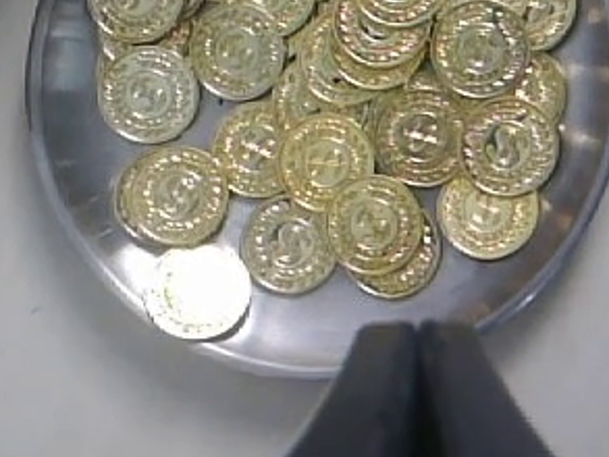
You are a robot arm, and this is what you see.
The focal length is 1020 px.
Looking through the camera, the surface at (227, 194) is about 36.0 centimeters away.
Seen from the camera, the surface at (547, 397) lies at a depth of 34.4 centimeters.
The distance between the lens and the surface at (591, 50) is 33.5 centimeters.
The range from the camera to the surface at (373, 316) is 35.2 centimeters.
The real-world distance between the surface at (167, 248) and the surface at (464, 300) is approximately 10.4 centimeters.
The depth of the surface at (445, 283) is 34.6 centimeters.
